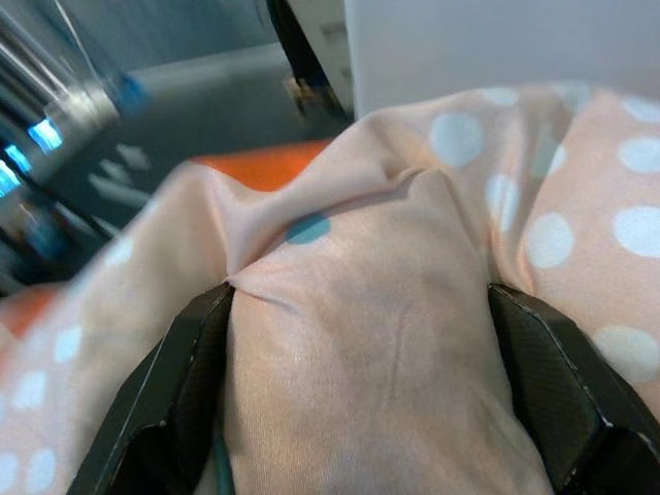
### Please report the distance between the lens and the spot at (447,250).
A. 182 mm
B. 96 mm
B

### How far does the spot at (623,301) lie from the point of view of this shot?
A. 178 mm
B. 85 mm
B

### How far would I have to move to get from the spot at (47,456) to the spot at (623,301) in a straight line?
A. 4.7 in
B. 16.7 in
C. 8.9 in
A

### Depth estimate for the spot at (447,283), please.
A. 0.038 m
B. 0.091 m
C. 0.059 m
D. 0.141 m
B

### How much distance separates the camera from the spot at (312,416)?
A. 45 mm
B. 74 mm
B

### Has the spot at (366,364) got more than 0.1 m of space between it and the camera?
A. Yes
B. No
B

